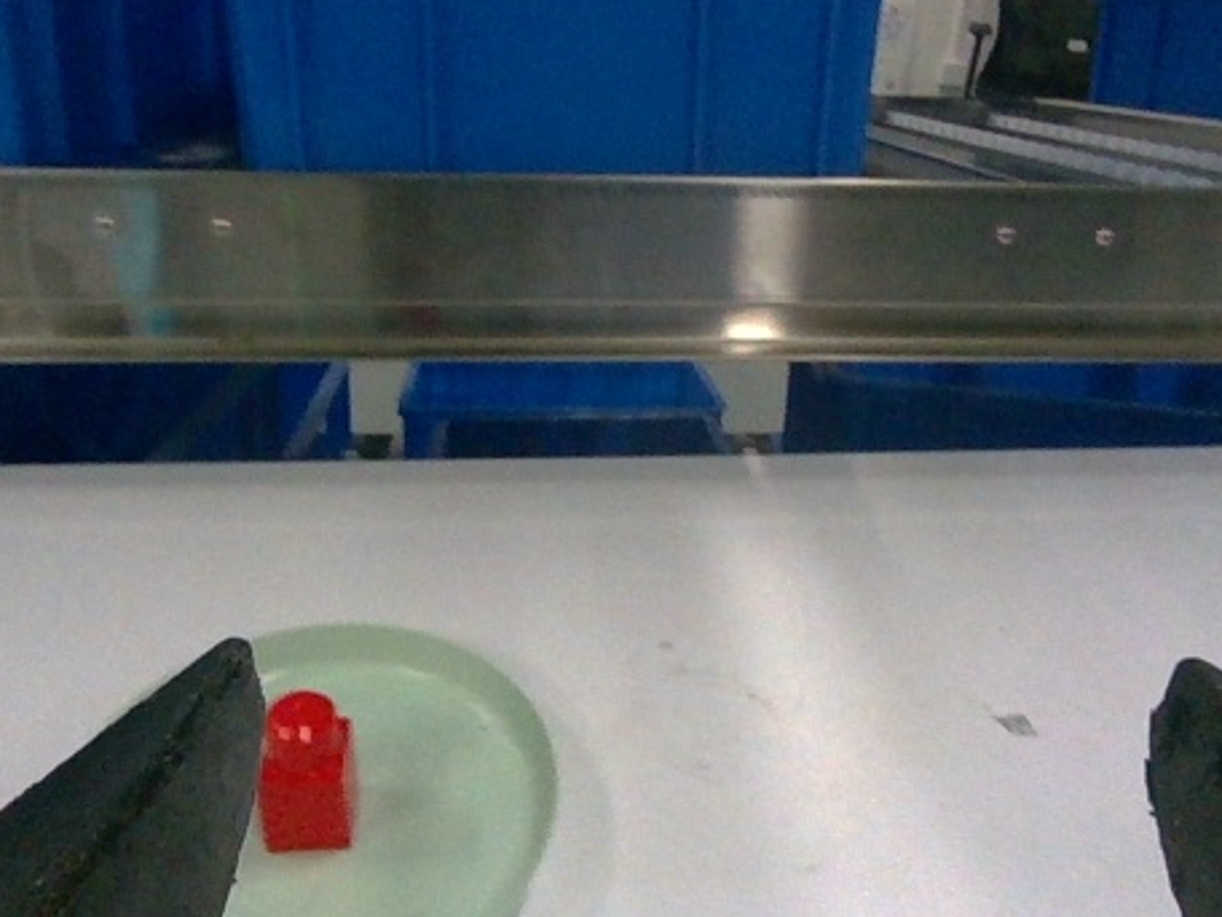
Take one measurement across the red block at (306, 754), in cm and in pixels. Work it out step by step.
Physical span ≈ 5.7 cm
Endpoints: (306, 693), (306, 848)
Apparent span = 848 - 693 = 155 px
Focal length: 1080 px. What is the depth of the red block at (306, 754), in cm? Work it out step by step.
Depth = focal length · physical span / apparent span = 1080 · 5.7 / 155 = 39.7 cm
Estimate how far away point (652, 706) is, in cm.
46.7
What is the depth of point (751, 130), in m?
0.546
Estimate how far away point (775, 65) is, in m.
0.535
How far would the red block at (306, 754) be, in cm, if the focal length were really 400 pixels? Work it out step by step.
Depth = focal length · physical span / apparent span = 400 · 5.7 / 155 = 14.7 cm
